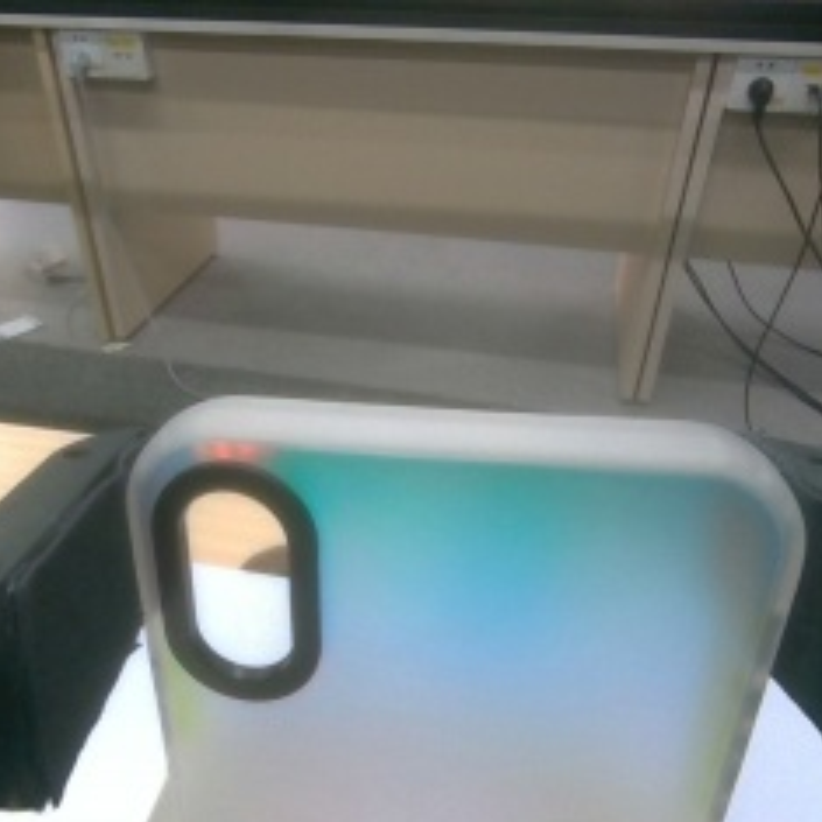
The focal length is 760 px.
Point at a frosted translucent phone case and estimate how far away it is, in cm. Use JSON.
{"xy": [550, 568], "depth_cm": 7.8}
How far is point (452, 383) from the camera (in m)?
1.691
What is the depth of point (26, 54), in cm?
146.1
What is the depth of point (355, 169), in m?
1.497
